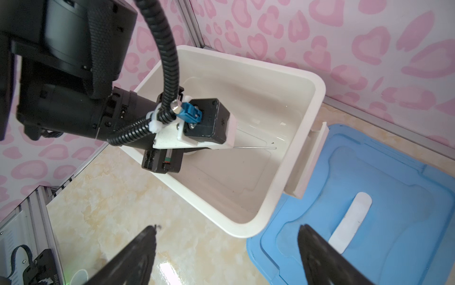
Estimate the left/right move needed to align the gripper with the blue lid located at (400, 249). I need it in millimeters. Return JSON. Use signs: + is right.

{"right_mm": 275}

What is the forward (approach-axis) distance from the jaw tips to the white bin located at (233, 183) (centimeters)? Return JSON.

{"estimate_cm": 22.8}

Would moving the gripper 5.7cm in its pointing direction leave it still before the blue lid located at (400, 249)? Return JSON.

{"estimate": true}

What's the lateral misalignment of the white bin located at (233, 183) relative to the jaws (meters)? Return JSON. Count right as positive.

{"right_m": 0.020}

